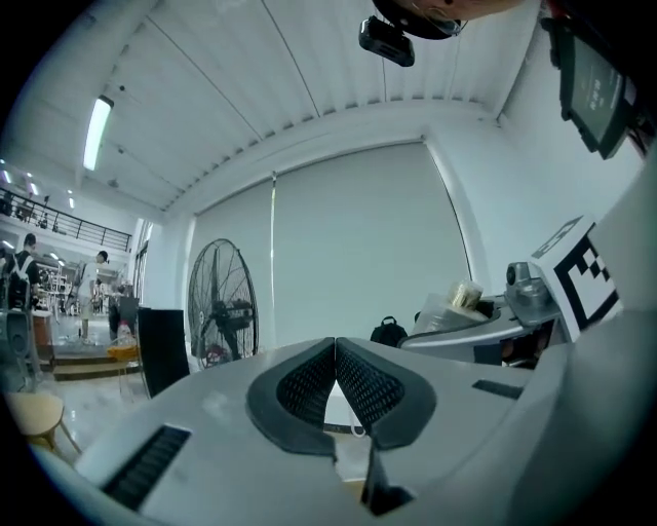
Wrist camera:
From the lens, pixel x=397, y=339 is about 0.876 metres away.
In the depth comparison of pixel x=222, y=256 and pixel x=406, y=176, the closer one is pixel x=222, y=256.
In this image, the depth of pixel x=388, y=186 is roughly 1.206 metres.
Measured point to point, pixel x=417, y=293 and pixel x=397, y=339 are 0.357 metres apart.
